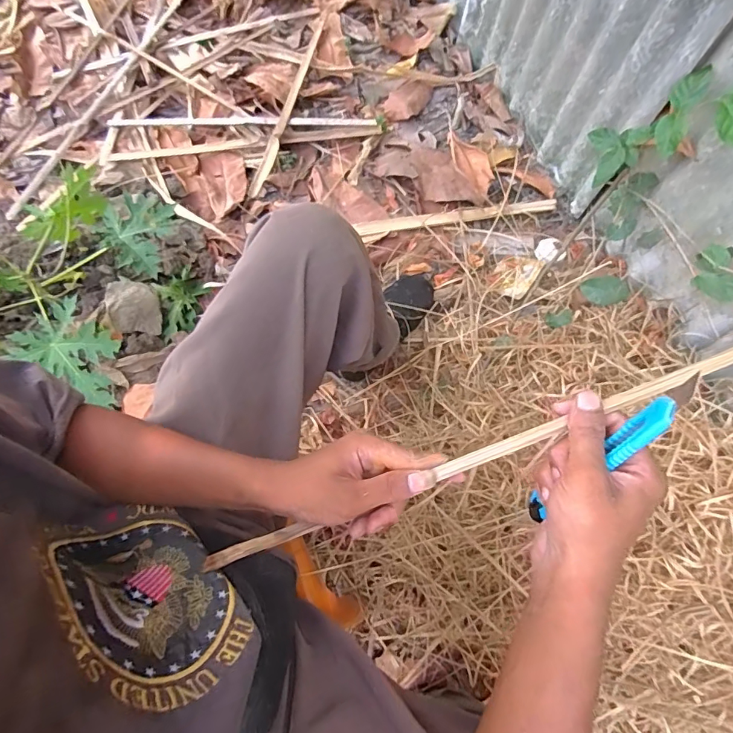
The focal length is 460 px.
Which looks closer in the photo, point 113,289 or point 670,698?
point 670,698

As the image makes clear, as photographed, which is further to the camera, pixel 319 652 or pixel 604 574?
pixel 319 652

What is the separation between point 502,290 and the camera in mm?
895

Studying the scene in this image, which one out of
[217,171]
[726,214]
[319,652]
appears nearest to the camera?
[319,652]

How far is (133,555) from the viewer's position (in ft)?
1.268

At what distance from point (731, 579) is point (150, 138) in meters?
1.301

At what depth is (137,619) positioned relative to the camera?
335 millimetres

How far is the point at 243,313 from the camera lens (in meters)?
0.425

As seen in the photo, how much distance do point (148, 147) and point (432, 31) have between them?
0.764 meters

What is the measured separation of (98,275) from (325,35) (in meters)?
0.834

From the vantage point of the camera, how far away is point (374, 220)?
978 millimetres

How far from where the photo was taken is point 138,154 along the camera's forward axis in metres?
1.003

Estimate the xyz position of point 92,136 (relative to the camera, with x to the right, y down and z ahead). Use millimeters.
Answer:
(-616, -518, 1041)

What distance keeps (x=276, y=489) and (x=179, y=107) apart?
3.625 feet

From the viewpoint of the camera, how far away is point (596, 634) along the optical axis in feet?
0.880

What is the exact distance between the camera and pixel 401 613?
2.277ft

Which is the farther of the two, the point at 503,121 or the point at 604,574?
the point at 503,121

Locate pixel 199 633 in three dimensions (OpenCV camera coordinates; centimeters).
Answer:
(-12.4, 19.9, 34.5)

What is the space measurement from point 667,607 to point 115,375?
0.856 metres

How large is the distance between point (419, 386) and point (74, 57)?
1134 millimetres

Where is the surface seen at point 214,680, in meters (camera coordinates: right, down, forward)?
(-0.103, 0.213, 0.314)

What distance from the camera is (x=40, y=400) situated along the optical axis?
37.7 centimetres

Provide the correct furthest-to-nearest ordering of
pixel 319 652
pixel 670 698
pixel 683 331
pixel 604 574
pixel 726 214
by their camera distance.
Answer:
pixel 683 331 > pixel 726 214 > pixel 670 698 > pixel 319 652 > pixel 604 574
